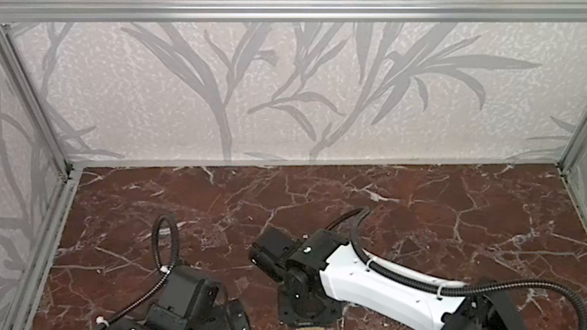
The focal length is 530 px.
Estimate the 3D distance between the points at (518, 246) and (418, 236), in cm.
20.5
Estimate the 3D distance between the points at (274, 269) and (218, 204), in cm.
45.7
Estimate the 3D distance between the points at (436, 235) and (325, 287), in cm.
50.8
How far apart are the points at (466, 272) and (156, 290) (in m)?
0.66
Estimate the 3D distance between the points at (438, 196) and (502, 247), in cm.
17.9
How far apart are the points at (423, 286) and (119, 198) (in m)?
0.80
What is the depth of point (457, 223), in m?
1.14
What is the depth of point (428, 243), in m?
1.10
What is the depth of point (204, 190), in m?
1.20
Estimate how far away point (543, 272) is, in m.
1.06
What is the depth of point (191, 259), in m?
1.08
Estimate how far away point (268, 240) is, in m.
0.77
